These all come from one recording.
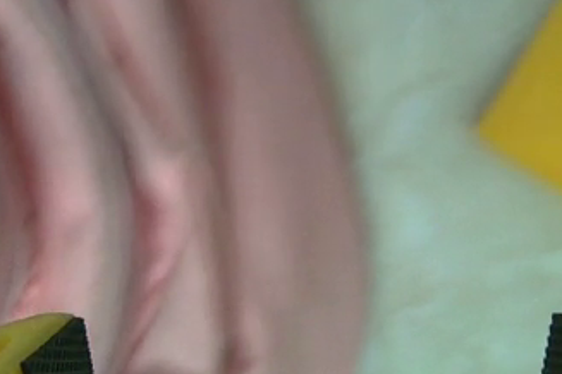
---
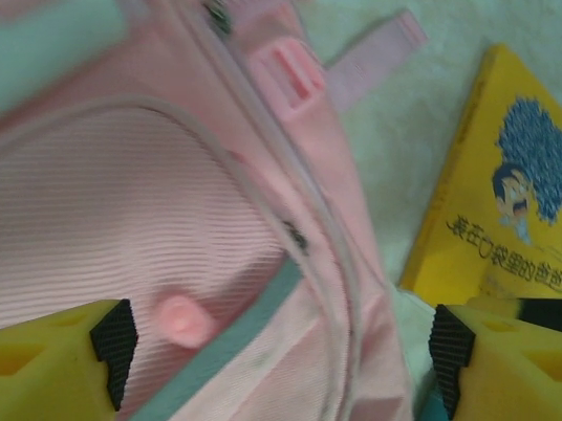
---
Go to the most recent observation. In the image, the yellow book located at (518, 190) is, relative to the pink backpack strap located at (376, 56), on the right.
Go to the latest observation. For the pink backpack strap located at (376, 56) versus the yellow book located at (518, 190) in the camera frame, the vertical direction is up.
